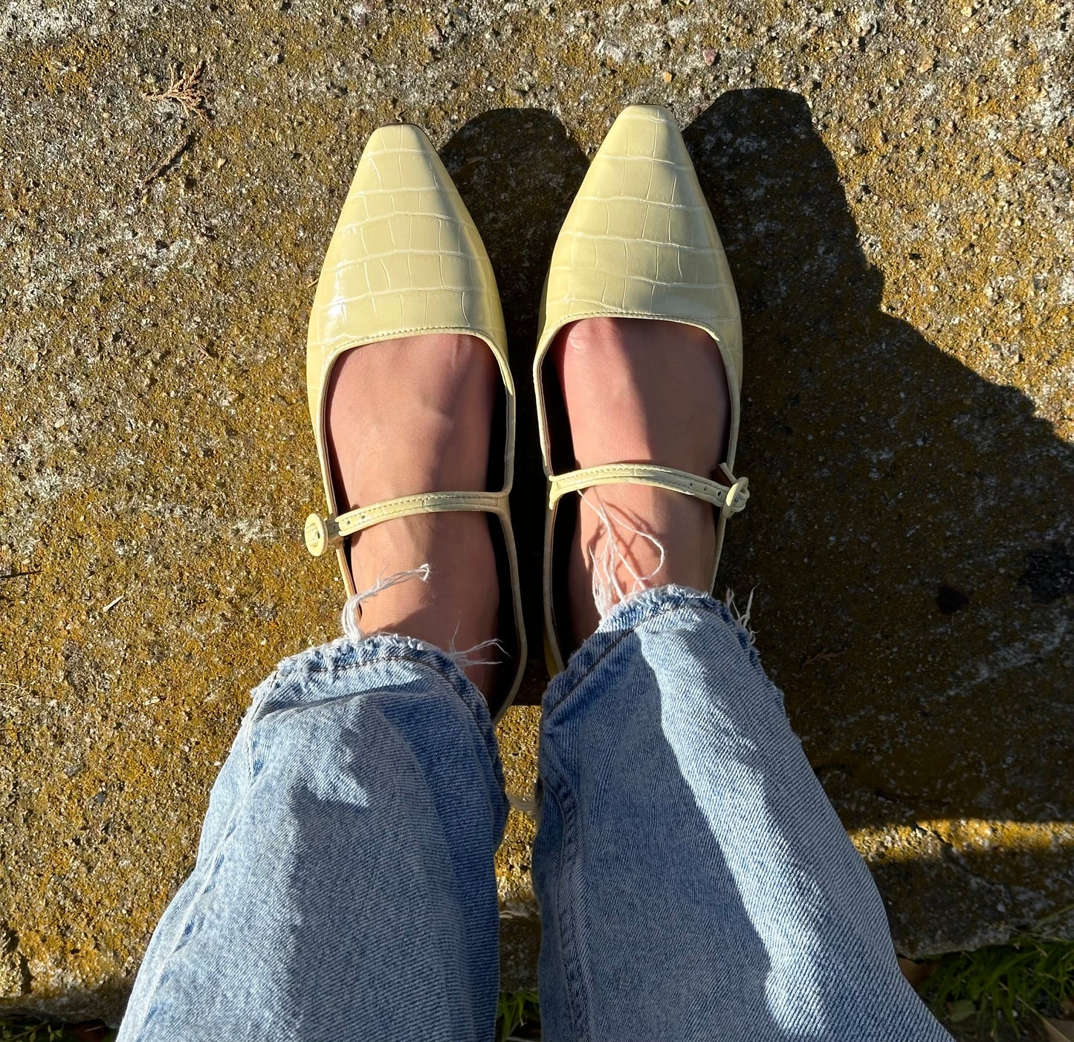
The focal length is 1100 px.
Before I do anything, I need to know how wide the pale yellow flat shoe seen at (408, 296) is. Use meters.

I'd put it at 0.078 m.

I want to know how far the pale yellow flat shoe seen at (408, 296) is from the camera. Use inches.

Close to 17.4 in.

